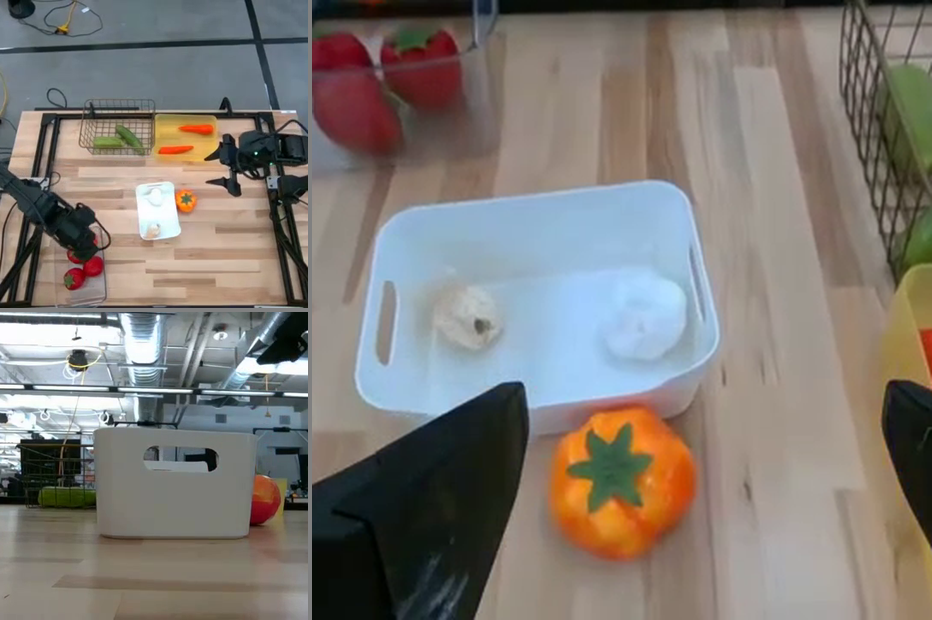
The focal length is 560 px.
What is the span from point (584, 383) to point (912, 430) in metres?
0.293

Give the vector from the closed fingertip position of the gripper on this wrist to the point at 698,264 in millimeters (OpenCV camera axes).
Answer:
(30, -46, 224)

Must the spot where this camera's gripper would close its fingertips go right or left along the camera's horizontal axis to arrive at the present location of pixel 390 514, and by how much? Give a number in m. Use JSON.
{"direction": "left", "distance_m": 0.043}

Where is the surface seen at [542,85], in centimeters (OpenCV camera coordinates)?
(-7.8, -22.2, 55.3)

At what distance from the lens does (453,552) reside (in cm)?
7.8

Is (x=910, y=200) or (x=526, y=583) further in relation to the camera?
(x=910, y=200)

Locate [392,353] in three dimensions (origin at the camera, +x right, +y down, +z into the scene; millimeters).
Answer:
(-139, 27, 344)

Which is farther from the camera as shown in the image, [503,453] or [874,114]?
[874,114]

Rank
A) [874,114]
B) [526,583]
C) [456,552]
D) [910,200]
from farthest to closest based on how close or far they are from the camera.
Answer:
[874,114] > [910,200] > [526,583] > [456,552]

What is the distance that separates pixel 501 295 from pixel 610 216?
0.102 meters

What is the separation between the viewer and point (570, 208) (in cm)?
38.3

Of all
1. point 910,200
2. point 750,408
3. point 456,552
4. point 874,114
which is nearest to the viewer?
point 456,552

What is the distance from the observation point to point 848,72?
53.7 cm

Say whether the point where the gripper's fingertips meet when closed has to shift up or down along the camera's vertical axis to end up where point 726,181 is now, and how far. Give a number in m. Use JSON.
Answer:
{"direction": "up", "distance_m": 0.129}

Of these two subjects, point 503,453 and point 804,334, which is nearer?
point 503,453

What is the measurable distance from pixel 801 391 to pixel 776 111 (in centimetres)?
28.6

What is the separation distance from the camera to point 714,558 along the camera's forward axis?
31.4 cm

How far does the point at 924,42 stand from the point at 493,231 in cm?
49.6

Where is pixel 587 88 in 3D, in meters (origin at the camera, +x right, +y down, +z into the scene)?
(-0.032, -0.217, 0.546)

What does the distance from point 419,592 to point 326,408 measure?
35.5 cm

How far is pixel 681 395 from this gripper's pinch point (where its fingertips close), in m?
0.219

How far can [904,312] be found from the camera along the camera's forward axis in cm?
32.5

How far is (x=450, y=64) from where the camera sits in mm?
445

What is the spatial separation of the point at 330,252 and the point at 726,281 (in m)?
0.313

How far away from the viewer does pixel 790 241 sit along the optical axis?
432 millimetres

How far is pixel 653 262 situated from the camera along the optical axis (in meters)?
0.419

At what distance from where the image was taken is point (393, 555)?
0.210 feet
